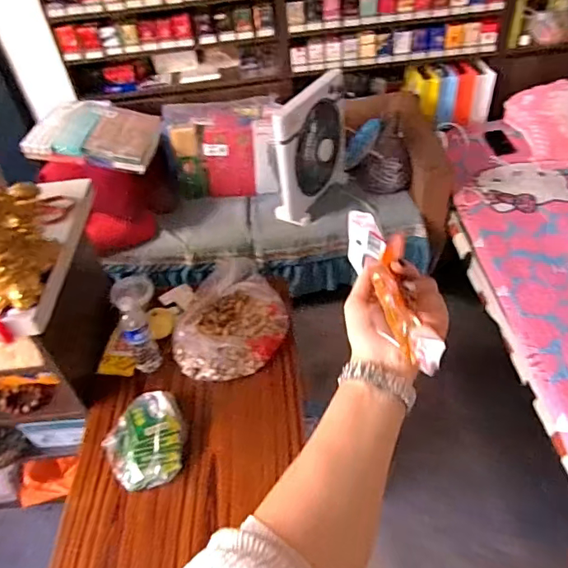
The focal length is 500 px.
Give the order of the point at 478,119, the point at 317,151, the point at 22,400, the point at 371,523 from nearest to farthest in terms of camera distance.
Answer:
the point at 371,523 < the point at 22,400 < the point at 317,151 < the point at 478,119

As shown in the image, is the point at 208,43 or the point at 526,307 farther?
the point at 208,43

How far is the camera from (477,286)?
145.0 cm

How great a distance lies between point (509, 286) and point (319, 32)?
1.05 metres

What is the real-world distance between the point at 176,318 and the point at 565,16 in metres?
1.64

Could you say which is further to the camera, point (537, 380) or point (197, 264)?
point (197, 264)

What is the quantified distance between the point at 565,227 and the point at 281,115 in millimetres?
863

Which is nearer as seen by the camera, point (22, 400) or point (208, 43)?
point (22, 400)

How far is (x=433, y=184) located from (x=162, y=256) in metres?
0.90

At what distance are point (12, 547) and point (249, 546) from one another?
1.43 m

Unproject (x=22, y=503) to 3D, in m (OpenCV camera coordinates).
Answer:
(-0.680, 0.571, 1.299)

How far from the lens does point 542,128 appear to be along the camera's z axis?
158.2 centimetres

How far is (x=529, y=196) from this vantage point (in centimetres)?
151.3

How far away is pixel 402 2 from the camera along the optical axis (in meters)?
1.62

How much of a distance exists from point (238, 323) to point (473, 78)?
126.2 cm

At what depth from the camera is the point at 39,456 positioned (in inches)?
50.09

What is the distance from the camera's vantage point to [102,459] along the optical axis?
40.23 inches

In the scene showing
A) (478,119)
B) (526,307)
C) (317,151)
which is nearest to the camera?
(526,307)

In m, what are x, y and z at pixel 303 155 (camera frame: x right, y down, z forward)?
(0.059, -0.390, 1.520)

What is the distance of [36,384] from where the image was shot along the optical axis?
1163 millimetres

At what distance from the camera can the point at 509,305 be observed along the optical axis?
127.6 cm

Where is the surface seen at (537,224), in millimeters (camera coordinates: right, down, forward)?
(733, -172, 1440)

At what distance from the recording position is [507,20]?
66.31 inches
